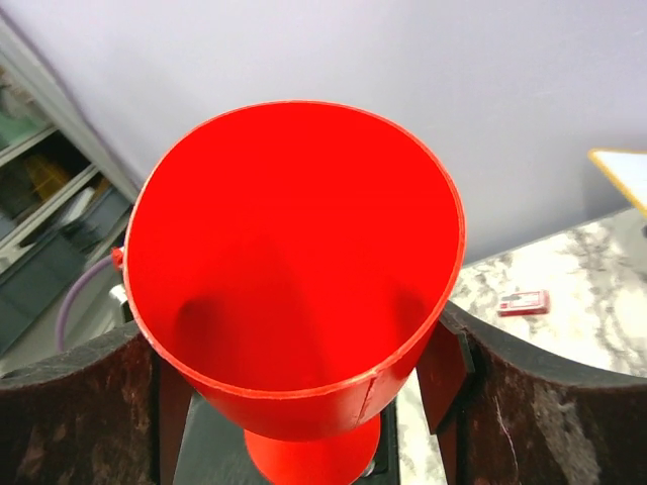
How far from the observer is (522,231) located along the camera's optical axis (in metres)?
0.73

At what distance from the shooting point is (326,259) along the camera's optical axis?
156 mm

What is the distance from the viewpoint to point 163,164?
10.3 cm

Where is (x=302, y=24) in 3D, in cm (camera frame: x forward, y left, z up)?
(55.8, 3.2, 31.0)

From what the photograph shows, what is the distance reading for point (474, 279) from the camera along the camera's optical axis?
2.333 ft

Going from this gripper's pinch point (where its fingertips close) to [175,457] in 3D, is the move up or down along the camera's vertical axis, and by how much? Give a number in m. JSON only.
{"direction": "down", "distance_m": 0.043}

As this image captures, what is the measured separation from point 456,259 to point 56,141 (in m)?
2.74

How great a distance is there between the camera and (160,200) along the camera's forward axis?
10.5 cm

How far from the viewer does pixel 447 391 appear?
0.10 metres

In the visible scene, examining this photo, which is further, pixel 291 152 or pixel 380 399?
pixel 291 152

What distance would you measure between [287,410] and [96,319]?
2471 mm

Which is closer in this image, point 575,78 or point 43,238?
point 575,78

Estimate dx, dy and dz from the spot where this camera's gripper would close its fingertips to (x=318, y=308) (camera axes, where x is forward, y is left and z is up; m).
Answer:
(0.018, -0.004, -0.009)

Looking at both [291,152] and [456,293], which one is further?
[456,293]

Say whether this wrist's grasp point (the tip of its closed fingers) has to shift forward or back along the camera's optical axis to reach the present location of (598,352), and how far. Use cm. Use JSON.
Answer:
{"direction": "forward", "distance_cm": 35.9}

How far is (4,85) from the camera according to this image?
199.8 cm

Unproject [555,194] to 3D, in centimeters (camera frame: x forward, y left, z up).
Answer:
(68.2, -39.8, 8.6)

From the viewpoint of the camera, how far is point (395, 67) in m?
0.58

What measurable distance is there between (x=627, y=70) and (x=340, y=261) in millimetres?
634

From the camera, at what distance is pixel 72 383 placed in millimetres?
67

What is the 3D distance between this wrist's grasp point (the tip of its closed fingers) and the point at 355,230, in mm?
30

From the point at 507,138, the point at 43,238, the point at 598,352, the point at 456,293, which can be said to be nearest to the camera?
the point at 598,352

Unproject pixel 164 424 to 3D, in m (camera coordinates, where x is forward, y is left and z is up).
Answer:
(0.104, 0.043, -0.048)

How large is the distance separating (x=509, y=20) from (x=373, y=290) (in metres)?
0.55

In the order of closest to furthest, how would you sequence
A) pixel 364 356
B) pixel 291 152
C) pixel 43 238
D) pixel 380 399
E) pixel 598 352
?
pixel 380 399 → pixel 291 152 → pixel 364 356 → pixel 598 352 → pixel 43 238

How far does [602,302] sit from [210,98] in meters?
0.66

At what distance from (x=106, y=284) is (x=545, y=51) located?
2610mm
